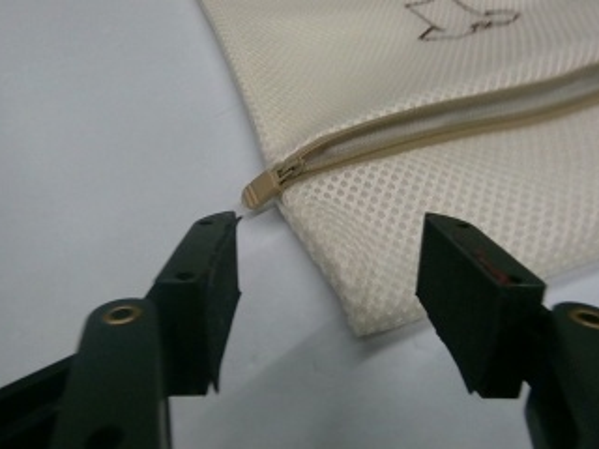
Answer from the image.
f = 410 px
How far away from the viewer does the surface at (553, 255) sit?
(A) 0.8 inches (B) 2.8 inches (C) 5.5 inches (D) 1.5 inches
C
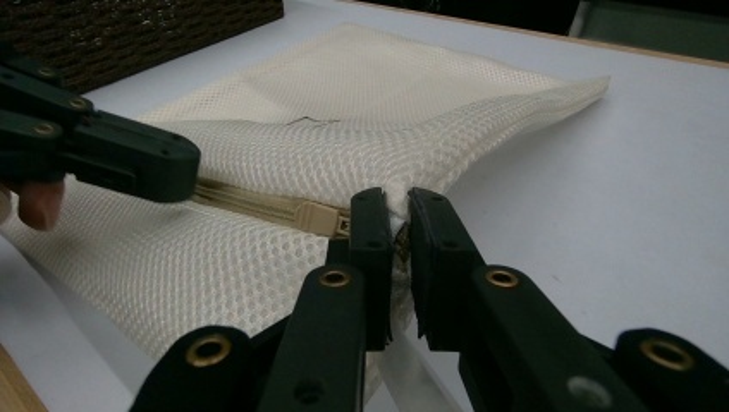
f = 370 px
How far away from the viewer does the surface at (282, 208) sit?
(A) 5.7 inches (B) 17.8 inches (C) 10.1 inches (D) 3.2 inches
A
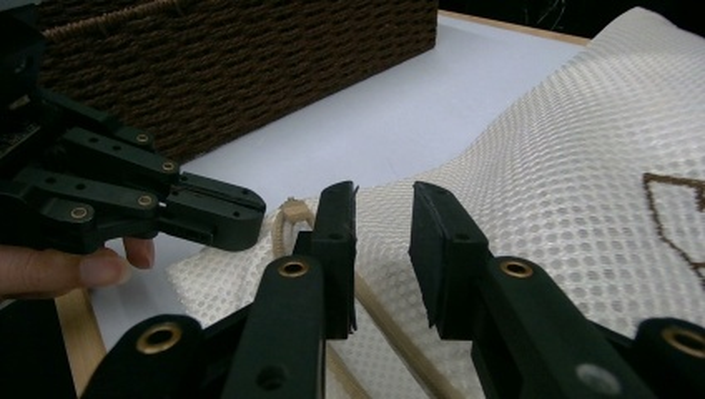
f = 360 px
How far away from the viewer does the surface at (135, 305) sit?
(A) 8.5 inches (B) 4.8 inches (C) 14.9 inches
A
